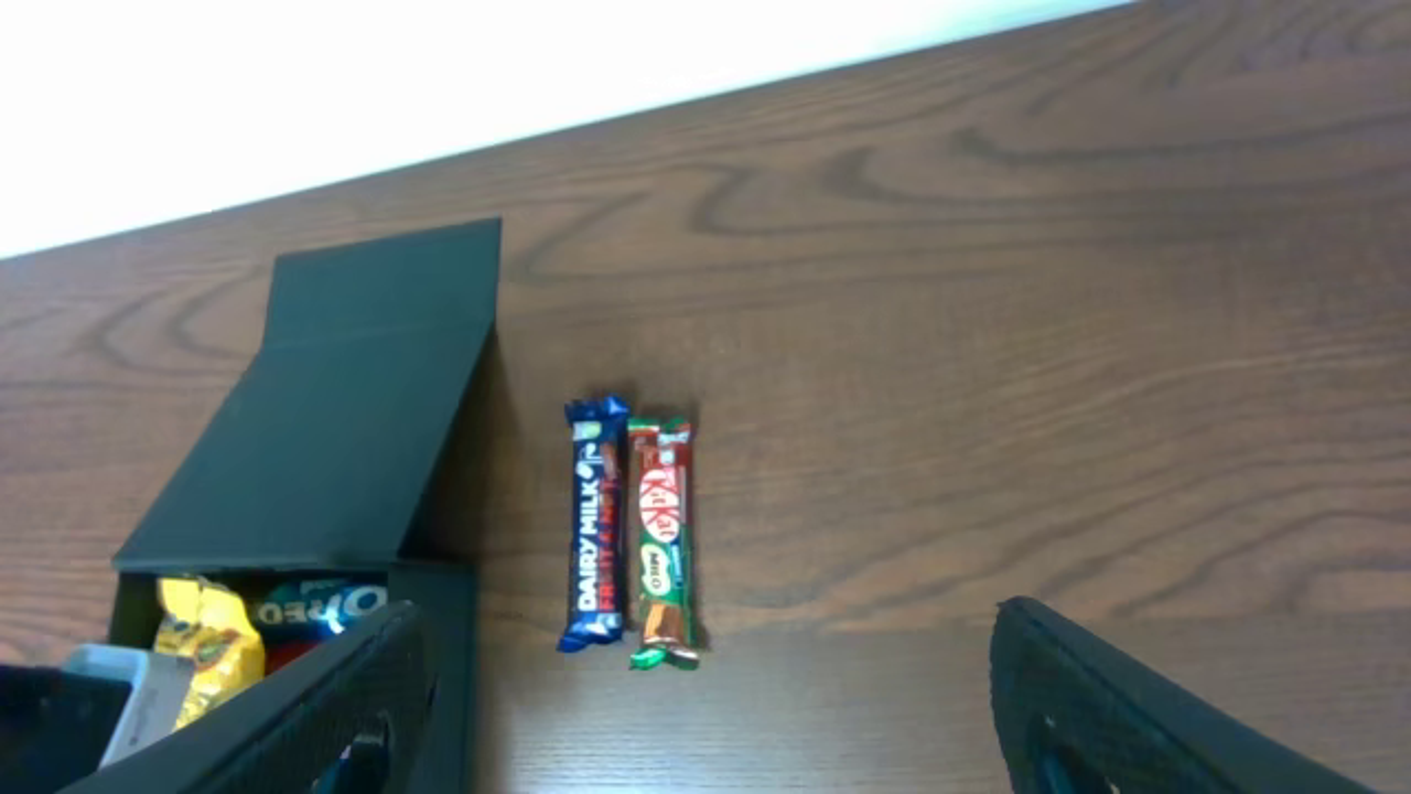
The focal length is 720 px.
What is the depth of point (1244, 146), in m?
0.387
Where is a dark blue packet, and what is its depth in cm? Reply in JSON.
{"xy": [596, 415], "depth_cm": 43.0}
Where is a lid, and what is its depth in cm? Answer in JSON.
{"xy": [296, 486], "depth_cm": 43.0}
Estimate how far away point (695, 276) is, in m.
0.459
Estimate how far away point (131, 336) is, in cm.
58.6
